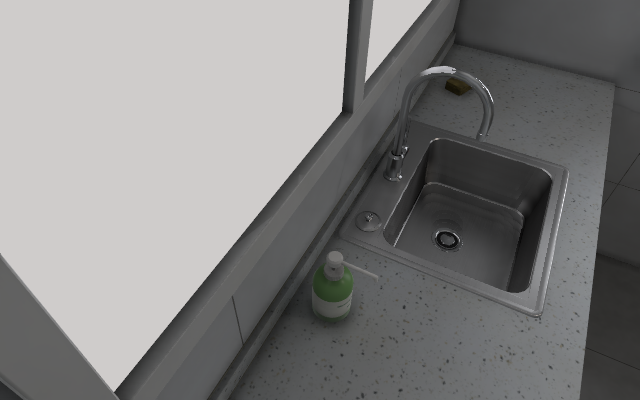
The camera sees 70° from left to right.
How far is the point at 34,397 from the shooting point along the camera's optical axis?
1.197ft

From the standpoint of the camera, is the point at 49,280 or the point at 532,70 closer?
the point at 49,280

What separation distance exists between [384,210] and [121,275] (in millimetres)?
814

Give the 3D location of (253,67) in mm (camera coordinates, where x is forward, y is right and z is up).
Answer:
(532, -78, 154)

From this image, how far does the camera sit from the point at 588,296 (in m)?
1.015

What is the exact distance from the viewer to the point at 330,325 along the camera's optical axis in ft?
3.129

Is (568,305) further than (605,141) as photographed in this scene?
No

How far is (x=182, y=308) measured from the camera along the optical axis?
57.8cm

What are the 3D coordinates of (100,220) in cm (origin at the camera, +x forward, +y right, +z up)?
(39.5, -19.0, -1.8)

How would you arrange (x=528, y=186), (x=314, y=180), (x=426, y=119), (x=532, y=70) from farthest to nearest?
1. (x=532, y=70)
2. (x=426, y=119)
3. (x=528, y=186)
4. (x=314, y=180)

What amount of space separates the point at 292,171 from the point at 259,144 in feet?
0.482

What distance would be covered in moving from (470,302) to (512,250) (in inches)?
15.50

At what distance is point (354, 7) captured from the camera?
0.722 metres

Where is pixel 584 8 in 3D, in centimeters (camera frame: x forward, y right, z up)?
(151.5, 87.8, 63.5)

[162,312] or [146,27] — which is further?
[162,312]

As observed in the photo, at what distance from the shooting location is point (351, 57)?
0.785 metres

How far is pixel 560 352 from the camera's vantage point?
36.36 inches

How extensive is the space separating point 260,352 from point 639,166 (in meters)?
1.668

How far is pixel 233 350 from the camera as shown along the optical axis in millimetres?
830

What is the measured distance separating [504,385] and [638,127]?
1307 mm

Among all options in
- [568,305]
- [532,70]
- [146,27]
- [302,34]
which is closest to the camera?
[146,27]

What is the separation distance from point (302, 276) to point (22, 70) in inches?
30.68

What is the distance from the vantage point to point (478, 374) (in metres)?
0.889
